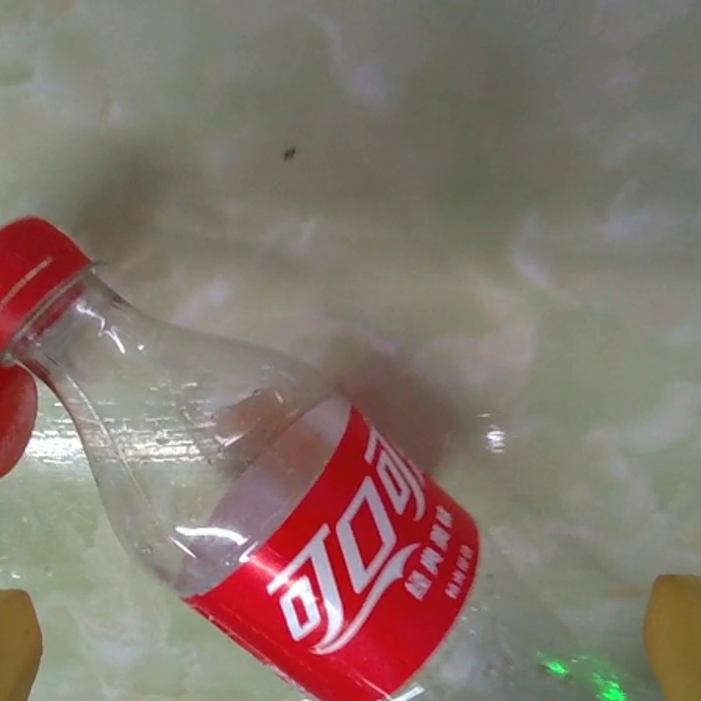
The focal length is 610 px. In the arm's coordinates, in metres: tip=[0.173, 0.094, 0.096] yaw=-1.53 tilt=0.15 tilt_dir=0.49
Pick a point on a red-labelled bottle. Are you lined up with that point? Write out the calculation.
Red-labelled bottle: at (339, 572)
Spot straight below the gripper: (349, 496)
Gap right in the image ≈ -0.003 m
Gap up in the image ≈ -0.013 m
Image right, in the arm's axes = (cos(yaw), sin(yaw)) = (cos(-1.53), sin(-1.53)) = (0.041, -0.999)
Image up, in the arm's axes = (-sin(yaw), cos(yaw)) = (0.999, 0.041)
Move = gap right × image right + gap up × image up = -0.003 × (0.041, -0.999) + (-0.013) × (0.999, 0.041) = (-0.013, 0.002) m
New position = tip + move = (0.173, 0.094) + (-0.013, 0.002) = (0.160, 0.096) m
Length of the move = √((-0.013)² + 0.002²) = 0.013 m
Lined up (within 0.02 m)? 0.013 < 0.02, so yes
